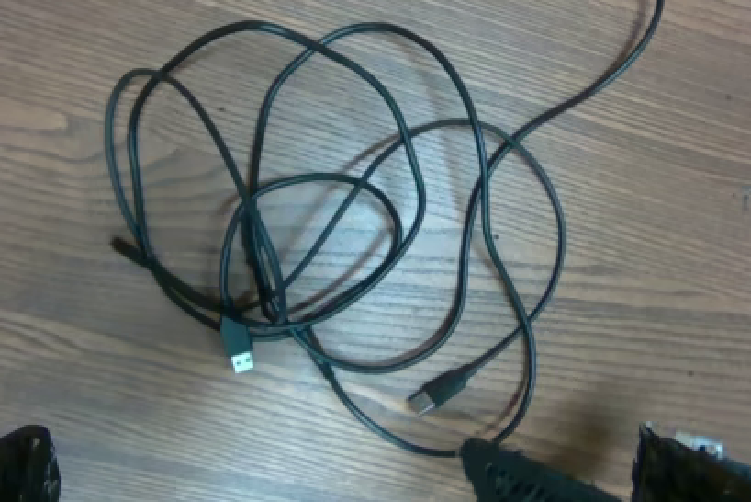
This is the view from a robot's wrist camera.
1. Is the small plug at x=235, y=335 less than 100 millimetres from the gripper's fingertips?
No
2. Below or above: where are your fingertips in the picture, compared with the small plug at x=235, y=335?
Below
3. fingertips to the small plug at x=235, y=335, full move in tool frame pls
70 millimetres left, 129 millimetres down, 227 millimetres forward
